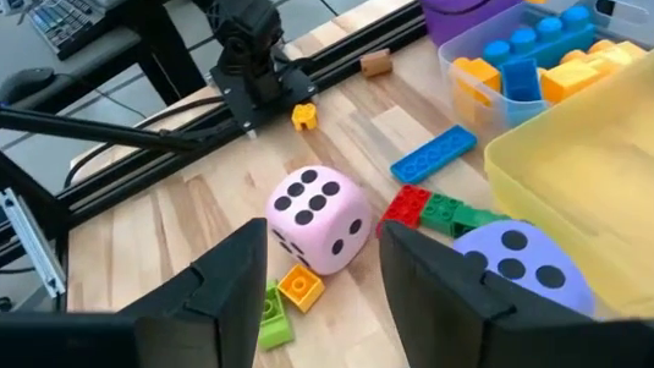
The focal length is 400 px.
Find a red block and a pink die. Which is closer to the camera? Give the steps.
Red block: at (407, 203), depth: about 40.8 cm
Pink die: at (318, 212), depth: about 36.1 cm
Comparison: 36.1 < 40.8
Answer: pink die
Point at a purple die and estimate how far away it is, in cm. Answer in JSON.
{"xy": [511, 248], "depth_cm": 28.5}
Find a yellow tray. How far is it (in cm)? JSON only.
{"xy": [582, 169], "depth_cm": 39.1}
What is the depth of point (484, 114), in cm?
42.5
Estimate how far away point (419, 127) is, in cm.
49.6
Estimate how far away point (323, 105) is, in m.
0.586
